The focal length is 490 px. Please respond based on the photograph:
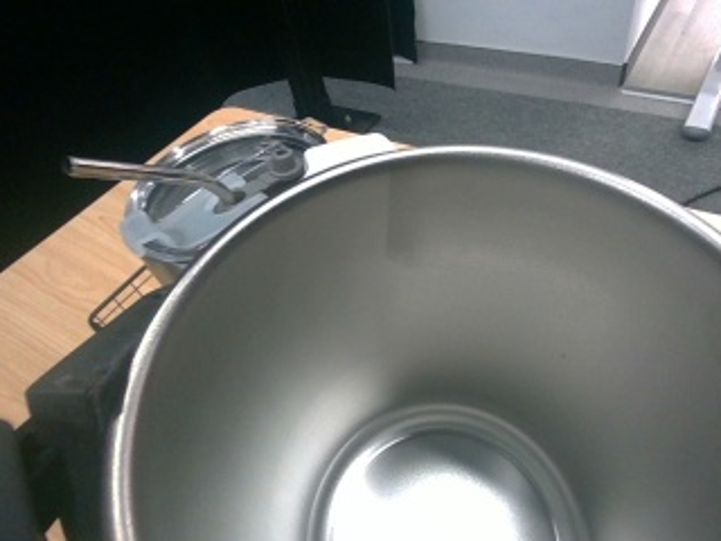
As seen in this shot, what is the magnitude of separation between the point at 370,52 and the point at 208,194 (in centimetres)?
126.7

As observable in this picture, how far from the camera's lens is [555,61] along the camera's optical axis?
1.693 meters

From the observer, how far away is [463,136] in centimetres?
156.7

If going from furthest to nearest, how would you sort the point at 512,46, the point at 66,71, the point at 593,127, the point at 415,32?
the point at 415,32
the point at 512,46
the point at 593,127
the point at 66,71

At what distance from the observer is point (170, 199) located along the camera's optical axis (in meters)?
0.202

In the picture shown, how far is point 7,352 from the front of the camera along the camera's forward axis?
40.2cm

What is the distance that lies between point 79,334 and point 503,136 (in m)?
1.401

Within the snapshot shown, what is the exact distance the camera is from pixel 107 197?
0.523 meters

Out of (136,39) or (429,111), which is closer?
(136,39)

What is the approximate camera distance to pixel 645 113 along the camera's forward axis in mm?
1473

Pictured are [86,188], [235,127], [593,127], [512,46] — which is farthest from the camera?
[512,46]

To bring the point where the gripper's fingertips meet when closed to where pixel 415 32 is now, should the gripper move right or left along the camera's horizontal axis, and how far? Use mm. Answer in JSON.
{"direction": "right", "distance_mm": 204}

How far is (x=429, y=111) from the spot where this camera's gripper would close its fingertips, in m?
1.699

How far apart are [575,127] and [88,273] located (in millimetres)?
1466

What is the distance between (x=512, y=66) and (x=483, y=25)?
0.181m

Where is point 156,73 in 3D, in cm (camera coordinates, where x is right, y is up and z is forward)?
(-50.4, 49.1, 125.4)

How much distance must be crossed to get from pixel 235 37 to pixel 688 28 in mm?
1656

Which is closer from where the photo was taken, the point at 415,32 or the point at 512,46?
the point at 512,46

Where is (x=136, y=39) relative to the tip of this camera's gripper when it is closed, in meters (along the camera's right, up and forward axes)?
(-0.543, 0.551, 1.078)

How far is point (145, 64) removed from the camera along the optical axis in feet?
4.006

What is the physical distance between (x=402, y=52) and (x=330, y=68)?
2.069 feet

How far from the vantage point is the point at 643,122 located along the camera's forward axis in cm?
144.9

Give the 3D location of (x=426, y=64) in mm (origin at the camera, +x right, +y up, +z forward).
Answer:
(267, 821, 1929)

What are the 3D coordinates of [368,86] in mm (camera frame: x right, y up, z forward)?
(34, 707, 1885)

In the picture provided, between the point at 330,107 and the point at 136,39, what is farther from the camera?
the point at 330,107

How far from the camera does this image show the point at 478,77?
1789mm
